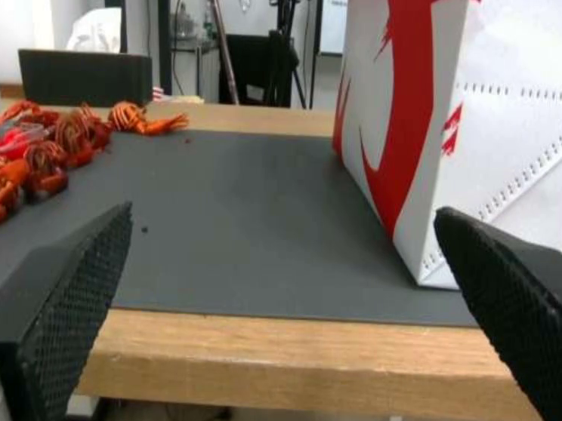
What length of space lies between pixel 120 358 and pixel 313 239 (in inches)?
6.12

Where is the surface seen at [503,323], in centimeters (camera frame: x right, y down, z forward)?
(5.6, 2.1, 9.7)

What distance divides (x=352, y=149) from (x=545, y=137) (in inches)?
6.69

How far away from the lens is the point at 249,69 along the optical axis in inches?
109.85

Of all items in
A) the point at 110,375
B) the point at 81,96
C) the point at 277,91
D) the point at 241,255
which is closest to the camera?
the point at 110,375

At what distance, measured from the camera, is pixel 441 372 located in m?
0.180

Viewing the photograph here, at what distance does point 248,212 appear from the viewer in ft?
1.062

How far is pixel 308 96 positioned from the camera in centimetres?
276.0

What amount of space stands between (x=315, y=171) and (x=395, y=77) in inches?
6.70

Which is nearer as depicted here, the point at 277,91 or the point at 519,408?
the point at 519,408

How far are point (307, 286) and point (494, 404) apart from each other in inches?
4.06

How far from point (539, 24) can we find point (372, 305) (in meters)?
0.144

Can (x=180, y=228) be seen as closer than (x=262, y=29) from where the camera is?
Yes

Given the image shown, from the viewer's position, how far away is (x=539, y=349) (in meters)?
0.085

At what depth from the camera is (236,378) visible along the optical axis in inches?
6.99

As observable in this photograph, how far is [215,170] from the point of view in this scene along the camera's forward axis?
41.2 centimetres

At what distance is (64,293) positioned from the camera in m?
0.077

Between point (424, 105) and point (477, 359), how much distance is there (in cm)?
11.3

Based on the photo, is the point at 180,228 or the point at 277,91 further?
the point at 277,91

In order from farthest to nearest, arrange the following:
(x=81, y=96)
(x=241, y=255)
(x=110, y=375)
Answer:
(x=81, y=96), (x=241, y=255), (x=110, y=375)

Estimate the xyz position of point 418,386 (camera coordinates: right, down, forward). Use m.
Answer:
(0.064, 0.062, 0.178)

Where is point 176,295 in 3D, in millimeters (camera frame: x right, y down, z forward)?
(-63, 38, 217)

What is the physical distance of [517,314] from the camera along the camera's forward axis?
9.1 centimetres
